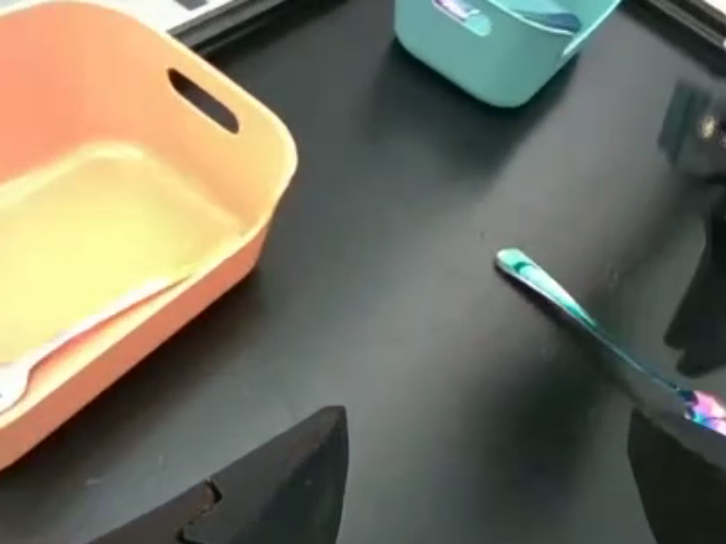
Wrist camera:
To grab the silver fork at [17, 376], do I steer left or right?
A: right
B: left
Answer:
B
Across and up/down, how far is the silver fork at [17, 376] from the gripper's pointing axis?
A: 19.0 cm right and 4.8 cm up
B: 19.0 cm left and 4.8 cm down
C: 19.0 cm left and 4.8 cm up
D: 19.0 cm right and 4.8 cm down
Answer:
B
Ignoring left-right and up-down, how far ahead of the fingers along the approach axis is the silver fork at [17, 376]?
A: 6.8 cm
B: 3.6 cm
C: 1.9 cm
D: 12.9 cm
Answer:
D
